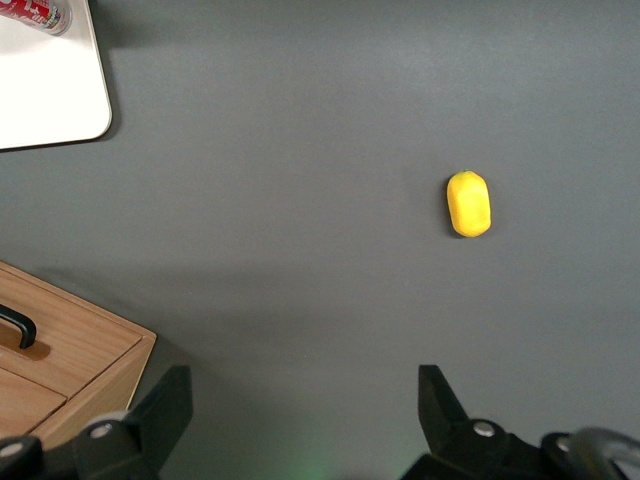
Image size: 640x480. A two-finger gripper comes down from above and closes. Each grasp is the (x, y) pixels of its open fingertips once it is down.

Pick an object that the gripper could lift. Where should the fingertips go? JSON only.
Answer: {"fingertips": [[439, 208], [490, 198]]}

